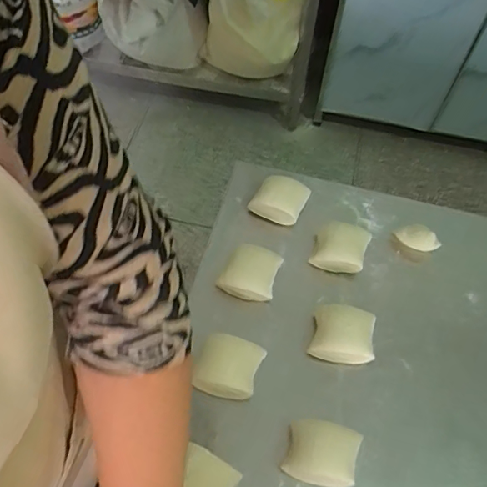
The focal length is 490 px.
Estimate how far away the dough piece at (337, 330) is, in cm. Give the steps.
Endpoints: (306, 350), (373, 350)
Physical size: about 7.7 cm
Size in the image = 373 - 306 = 67 px
Distance from the camera = focal length * physical size / size in the image = 490 * 7.7 / 67 = 56.3 cm
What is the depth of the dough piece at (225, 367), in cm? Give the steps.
Endpoints: (194, 363), (254, 383)
Physical size: about 7.0 cm
Size in the image = sqrt((254 - 194)^2 + (383 - 363)^2) = 63 px
Distance from the camera = focal length * physical size / size in the image = 490 * 7.0 / 63 = 54.4 cm
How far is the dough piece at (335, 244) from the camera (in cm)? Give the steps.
Endpoints: (315, 237), (365, 252)
Physical size: about 6.7 cm
Size in the image = sqrt((365 - 315)^2 + (252 - 237)^2) = 52 px
Distance from the camera = focal length * physical size / size in the image = 490 * 6.7 / 52 = 63.1 cm
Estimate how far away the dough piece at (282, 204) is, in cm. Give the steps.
Endpoints: (259, 188), (302, 211)
Physical size: about 6.5 cm
Size in the image = sqrt((302 - 259)^2 + (211 - 188)^2) = 49 px
Distance from the camera = focal length * physical size / size in the image = 490 * 6.5 / 49 = 65.0 cm
